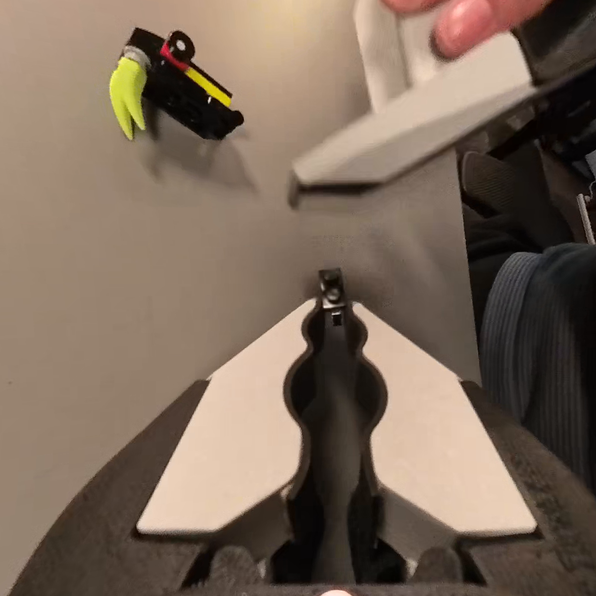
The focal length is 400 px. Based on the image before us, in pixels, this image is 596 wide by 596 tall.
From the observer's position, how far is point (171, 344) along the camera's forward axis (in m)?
0.128

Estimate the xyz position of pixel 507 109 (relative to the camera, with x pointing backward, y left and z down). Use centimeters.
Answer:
(-10.9, -5.8, -5.0)

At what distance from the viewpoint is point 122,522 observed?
6.4cm

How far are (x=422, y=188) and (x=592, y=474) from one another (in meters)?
0.186

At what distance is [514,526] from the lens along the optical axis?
0.057 meters

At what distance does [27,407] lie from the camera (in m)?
0.104

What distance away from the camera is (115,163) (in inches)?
5.52

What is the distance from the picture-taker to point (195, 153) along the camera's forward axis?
15.8cm

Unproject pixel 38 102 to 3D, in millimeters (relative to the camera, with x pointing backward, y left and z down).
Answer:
(-135, 74, -55)

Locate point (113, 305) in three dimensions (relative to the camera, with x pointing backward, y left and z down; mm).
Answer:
(-124, 52, 4)

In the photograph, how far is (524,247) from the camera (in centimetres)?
40.2

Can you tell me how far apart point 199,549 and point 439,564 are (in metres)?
0.036

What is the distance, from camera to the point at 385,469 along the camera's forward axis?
0.227 feet

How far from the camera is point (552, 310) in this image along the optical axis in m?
0.254

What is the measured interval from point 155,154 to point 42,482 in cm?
10.6
